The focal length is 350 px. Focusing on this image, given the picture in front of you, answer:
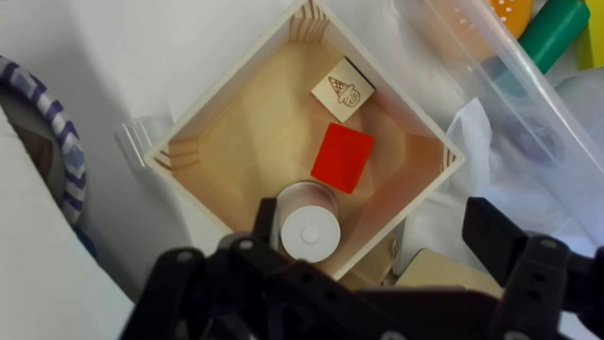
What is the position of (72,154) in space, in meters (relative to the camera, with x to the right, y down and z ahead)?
(-0.145, -0.010, 0.217)

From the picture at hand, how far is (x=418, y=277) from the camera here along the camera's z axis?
23.2cm

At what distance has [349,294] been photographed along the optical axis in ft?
0.279

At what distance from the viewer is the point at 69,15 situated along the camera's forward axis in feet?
0.792

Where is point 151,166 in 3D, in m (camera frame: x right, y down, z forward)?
(-0.087, -0.003, 0.197)

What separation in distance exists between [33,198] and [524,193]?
1.095 feet

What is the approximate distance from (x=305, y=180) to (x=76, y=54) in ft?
0.611

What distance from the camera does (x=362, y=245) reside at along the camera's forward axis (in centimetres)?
21.2

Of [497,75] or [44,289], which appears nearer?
[497,75]

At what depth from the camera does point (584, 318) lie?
114 millimetres

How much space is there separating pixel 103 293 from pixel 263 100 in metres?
0.163

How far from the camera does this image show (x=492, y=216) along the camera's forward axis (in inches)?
5.38

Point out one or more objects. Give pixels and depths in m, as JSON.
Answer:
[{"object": "upright white cylinder", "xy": [309, 233], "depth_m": 0.219}, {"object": "pale block", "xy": [342, 90], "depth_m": 0.225}, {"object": "red block", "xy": [341, 157], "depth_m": 0.232}, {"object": "small wooden box", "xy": [236, 137], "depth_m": 0.257}]

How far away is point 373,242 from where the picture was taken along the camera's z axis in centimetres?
21.0

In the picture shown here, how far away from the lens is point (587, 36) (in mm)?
242

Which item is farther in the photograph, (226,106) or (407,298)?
(226,106)

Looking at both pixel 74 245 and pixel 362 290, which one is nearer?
pixel 362 290

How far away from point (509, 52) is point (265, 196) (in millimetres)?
179
